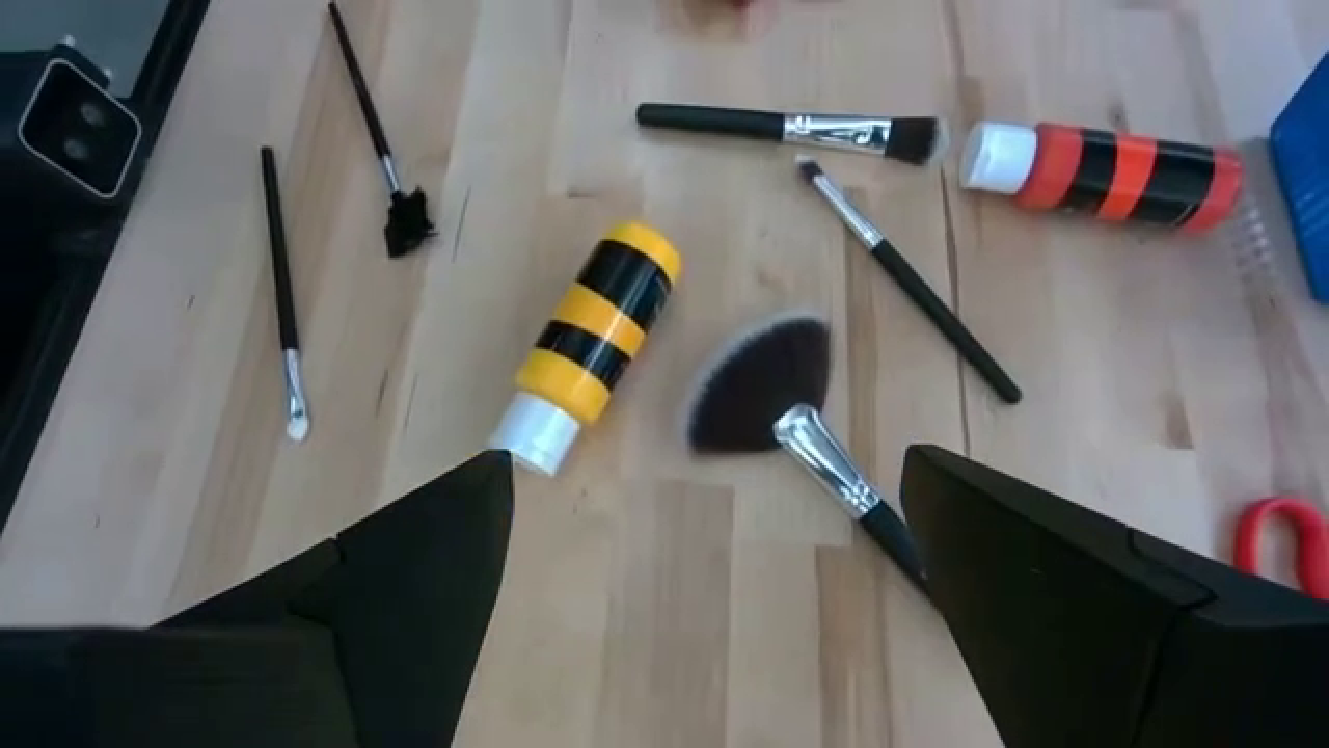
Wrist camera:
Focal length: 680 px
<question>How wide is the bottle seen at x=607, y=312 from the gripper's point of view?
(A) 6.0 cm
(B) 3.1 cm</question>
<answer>(B)</answer>
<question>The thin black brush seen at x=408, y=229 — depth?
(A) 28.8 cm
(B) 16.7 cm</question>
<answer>(A)</answer>
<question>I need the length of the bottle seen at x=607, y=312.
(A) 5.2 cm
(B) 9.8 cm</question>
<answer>(B)</answer>
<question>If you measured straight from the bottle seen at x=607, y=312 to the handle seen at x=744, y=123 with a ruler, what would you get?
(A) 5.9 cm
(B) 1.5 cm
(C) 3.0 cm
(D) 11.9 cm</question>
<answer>(D)</answer>
